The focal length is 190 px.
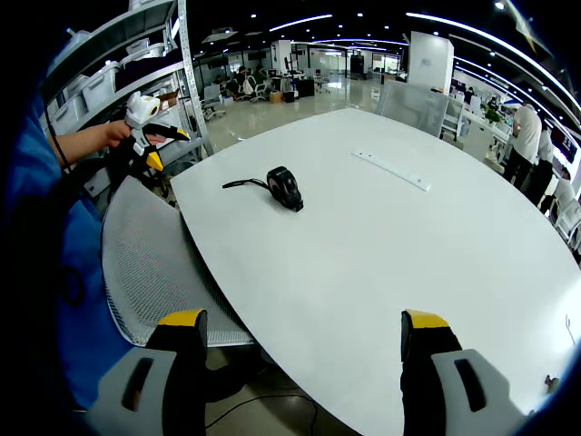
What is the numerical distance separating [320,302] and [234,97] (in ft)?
20.157

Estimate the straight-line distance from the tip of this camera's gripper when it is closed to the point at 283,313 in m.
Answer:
0.196

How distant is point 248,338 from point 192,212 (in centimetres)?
38.2

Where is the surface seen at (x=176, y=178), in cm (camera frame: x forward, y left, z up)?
(64.6, 48.2, 17.7)

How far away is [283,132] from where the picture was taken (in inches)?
32.21

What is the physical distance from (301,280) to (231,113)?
4785 millimetres

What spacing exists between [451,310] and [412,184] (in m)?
0.379

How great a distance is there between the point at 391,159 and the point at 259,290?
594 mm

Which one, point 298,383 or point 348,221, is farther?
point 348,221

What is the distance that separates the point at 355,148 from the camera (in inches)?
26.05

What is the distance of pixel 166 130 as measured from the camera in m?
0.353

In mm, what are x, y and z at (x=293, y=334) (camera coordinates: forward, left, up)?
(272, 6, -179)

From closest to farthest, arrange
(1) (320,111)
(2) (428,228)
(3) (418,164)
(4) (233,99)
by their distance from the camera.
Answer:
1. (2) (428,228)
2. (3) (418,164)
3. (1) (320,111)
4. (4) (233,99)

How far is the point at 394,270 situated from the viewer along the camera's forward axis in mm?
332

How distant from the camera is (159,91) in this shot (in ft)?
3.959

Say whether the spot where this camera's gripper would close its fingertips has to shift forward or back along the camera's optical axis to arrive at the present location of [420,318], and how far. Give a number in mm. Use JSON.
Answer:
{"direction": "back", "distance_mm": 36}

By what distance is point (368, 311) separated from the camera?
0.943ft

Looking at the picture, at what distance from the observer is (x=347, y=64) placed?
4708 mm

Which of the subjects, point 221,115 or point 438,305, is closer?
point 438,305

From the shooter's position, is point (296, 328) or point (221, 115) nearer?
point (296, 328)

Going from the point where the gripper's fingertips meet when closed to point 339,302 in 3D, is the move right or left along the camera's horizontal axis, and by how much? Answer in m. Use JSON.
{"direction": "right", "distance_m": 0.068}

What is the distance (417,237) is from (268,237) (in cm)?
33.5

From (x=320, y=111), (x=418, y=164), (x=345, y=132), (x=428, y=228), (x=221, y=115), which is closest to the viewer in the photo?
(x=428, y=228)

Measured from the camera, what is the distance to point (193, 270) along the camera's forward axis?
0.352m

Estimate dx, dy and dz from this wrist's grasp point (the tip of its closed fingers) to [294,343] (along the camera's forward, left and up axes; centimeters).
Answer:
(13.7, 0.9, -12.9)

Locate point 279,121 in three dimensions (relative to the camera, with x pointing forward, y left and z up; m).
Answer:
(3.055, 0.326, 1.785)

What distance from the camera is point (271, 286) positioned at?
335mm
